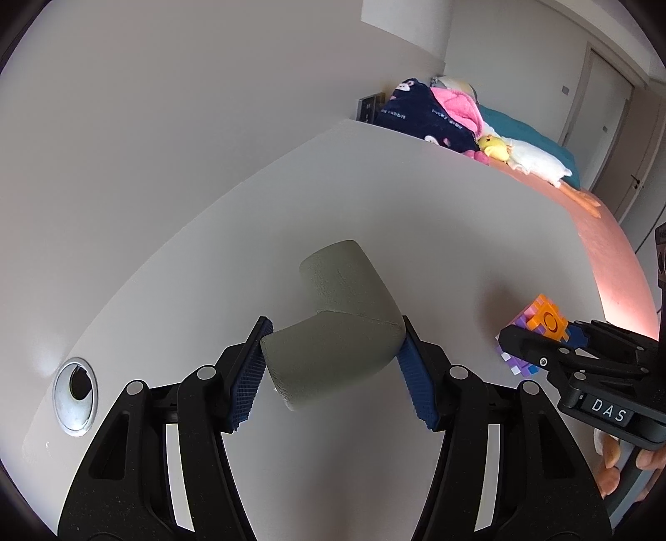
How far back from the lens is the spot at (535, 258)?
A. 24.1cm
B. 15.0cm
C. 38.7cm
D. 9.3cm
A.
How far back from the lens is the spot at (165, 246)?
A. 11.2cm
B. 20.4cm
B.
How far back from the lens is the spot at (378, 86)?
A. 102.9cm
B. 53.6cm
B.
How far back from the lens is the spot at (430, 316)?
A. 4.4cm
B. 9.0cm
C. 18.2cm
C.
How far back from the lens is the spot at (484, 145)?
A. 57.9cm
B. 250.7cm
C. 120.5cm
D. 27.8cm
C.
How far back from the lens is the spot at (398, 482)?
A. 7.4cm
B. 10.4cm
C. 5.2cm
B.
